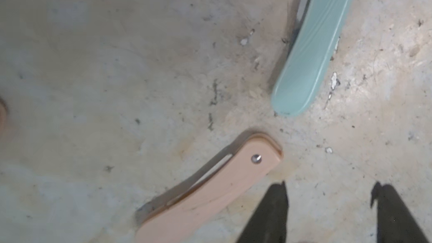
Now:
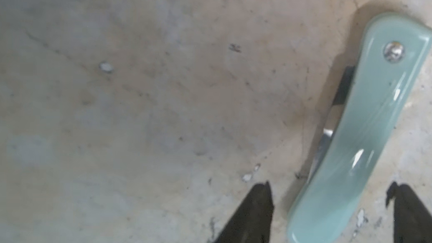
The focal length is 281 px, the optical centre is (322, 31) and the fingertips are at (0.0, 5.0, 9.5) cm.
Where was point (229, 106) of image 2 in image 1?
out of view
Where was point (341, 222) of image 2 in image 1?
[315, 86]
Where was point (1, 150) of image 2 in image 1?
[44, 14]
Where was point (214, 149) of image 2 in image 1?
[218, 15]
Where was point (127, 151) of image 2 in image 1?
[148, 16]
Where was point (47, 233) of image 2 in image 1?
[76, 94]
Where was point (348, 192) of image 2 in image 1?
[319, 61]
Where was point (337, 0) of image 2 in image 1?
out of view
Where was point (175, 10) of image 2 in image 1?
out of view
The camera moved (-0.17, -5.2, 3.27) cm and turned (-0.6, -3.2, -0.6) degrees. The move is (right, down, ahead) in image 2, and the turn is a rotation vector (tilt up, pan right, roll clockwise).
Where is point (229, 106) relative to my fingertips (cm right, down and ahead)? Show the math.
Match in image 1: out of view, so can't triangulate
Depth by eye ~ 10.3 cm
Right of the camera ~ -3.4 cm
Down from the camera ~ 2.5 cm
Offset = (right, down, depth) - fingertips = (-3.4, 2.5, 10.3) - (0.0, 5.0, 9.5) = (-3.4, -2.5, 0.8) cm
Would closing now pinch that exact spot? no
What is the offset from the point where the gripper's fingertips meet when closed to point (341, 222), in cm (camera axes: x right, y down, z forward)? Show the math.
Match in image 1: (315, 86)
Lens distortion: small
Without the rotation = (315, 86) rotated by (0.6, 3.2, 0.6) degrees = (330, 83)
Parallax in y = 83 - 222 = -139 px
Pixels from centre = 83 - 31 = 52 px
Depth = (focal length * move down - pixels from centre * move ahead) / parallax = (281 * (-5.2) - 52 * 3.27) / (-139) = (-1461.2 - 170.04) / (-139) = -1631.24 / (-139) = 11.7 cm
Right of the camera ~ 0.8 cm
Down from the camera ~ 7.4 cm
Offset = (right, down, depth) - fingertips = (0.8, 7.4, 11.7) - (0.0, 5.0, 9.5) = (0.8, 2.4, 2.2) cm
Would closing now pinch that exact spot? no
